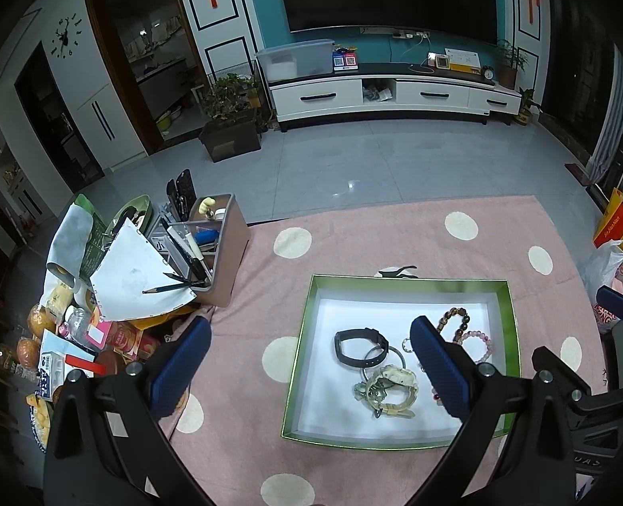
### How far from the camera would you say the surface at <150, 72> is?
182.1 cm

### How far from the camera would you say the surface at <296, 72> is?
128.1 cm

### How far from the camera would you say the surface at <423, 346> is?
9.3 cm

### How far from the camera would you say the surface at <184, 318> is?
37.0 cm

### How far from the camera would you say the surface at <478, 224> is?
40.5 cm

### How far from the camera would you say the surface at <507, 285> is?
25.3 cm

